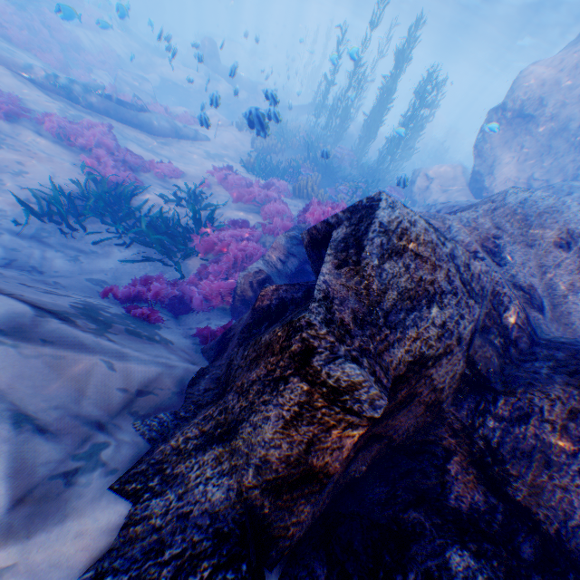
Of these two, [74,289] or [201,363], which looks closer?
[201,363]

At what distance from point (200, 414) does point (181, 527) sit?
0.71 meters

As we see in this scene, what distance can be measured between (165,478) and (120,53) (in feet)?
101

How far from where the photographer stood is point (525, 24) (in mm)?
23641

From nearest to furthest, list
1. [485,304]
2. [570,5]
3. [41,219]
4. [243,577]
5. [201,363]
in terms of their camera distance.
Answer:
1. [243,577]
2. [485,304]
3. [201,363]
4. [41,219]
5. [570,5]

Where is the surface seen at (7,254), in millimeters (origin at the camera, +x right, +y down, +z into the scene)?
(-5388, -683, 5535)

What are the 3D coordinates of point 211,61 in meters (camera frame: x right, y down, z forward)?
(-6.15, -17.96, 22.77)

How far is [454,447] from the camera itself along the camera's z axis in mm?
2184

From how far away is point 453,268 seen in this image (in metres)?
2.52

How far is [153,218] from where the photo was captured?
7.39 m

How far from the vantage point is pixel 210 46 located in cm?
2220

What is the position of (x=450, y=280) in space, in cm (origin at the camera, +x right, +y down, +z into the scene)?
(135, -8, 243)

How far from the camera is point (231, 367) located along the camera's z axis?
2586mm

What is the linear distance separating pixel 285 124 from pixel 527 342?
1932cm

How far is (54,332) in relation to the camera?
236cm

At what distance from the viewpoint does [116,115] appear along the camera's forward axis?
1197cm

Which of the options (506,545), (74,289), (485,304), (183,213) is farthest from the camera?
(183,213)

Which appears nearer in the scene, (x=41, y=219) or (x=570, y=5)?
(x=41, y=219)

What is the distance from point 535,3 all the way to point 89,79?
1157 inches

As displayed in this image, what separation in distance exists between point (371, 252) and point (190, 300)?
4635 millimetres

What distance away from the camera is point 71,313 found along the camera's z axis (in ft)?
10.00

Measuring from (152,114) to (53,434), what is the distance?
48.5 feet

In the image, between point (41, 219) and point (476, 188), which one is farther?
point (476, 188)
